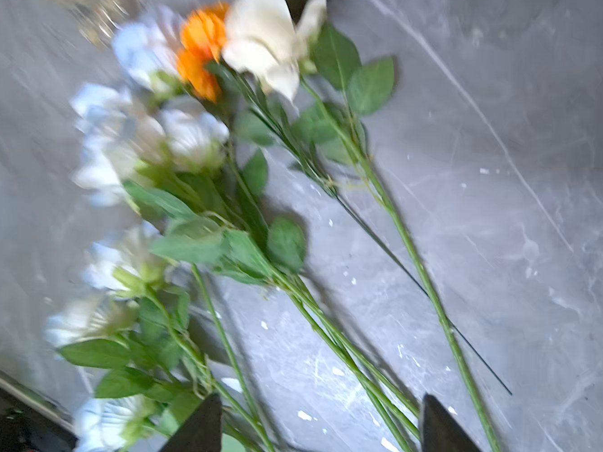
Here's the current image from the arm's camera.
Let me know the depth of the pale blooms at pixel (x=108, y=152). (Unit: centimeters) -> approximately 22.9cm
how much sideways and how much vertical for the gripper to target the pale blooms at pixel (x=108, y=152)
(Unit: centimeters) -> 15.9cm to the left, then 3.9cm up
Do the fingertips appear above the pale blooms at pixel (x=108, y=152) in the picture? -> no
